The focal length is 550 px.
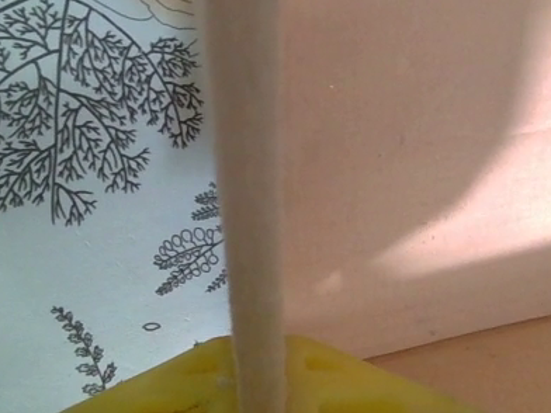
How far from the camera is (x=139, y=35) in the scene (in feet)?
0.359

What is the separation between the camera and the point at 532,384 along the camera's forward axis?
125mm

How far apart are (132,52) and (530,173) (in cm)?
9.2

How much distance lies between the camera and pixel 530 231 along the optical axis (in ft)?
0.426

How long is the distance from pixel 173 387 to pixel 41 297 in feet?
0.130

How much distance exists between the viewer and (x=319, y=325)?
12.0 cm

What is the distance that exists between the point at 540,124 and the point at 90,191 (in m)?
0.099

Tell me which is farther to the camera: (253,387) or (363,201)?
(363,201)

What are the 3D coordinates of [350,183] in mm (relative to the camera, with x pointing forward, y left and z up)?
(114, -15, 5)

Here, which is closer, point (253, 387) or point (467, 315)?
point (253, 387)

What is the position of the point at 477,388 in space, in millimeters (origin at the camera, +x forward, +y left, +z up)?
(124, -44, -40)

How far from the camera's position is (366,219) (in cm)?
11.6

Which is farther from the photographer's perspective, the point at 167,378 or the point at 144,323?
the point at 144,323

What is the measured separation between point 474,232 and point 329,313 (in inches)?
1.49

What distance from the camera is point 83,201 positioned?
0.104m

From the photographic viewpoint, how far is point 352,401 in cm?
7.3

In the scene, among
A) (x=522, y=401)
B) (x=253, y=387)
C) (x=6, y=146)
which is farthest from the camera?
(x=522, y=401)

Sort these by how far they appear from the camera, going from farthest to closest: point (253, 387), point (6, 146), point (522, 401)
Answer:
point (522, 401) > point (6, 146) > point (253, 387)

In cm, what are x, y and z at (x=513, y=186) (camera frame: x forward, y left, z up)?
(12.5, -5.4, 0.5)

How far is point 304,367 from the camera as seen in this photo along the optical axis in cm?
8.1

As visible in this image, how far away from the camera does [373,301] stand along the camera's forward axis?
0.400ft
